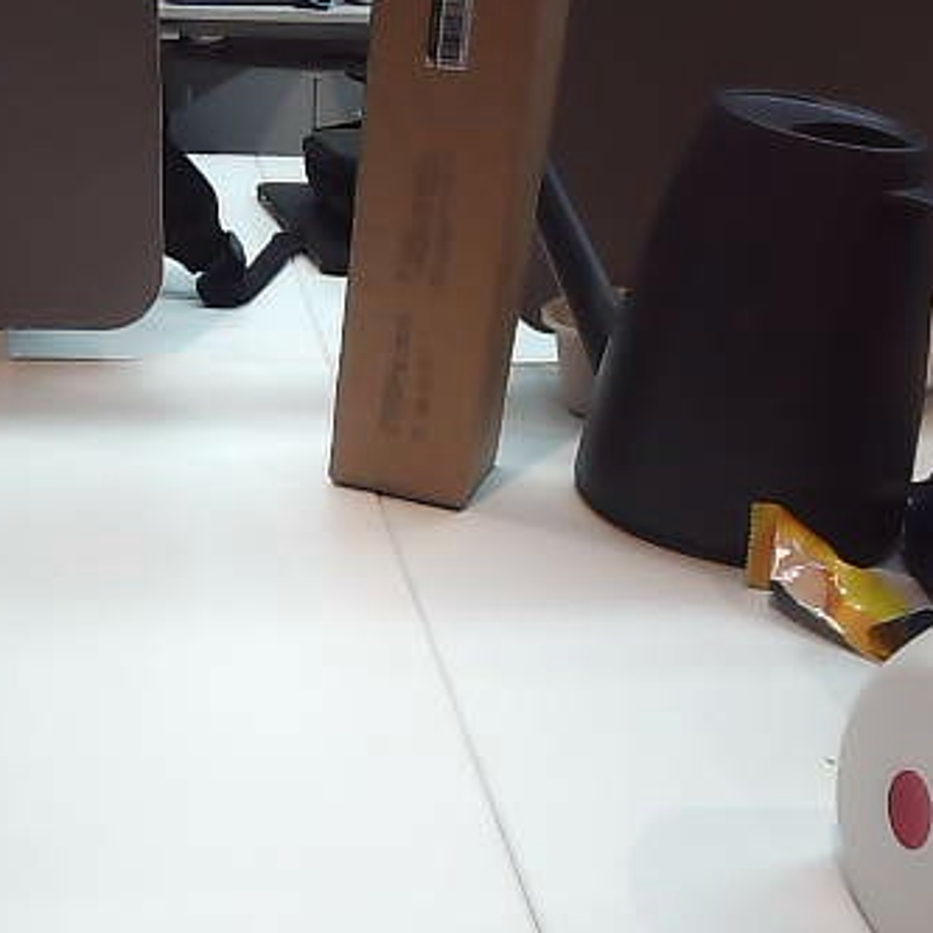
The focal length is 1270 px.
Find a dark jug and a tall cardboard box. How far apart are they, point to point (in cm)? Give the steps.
Dark jug: at (760, 365), depth ≈ 51.8 cm
Tall cardboard box: at (466, 43), depth ≈ 49.8 cm
Offset in the image plane ≈ 17.2 cm
Depth offset = 51.8 - 49.8 = 2.0 cm
Straight-line distance = √(offset in the image plane² + depth offset²) = √(17.2² + 2.0²) = 17.3 cm
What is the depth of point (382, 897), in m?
0.347
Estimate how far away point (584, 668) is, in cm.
46.5
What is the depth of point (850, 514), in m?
0.535
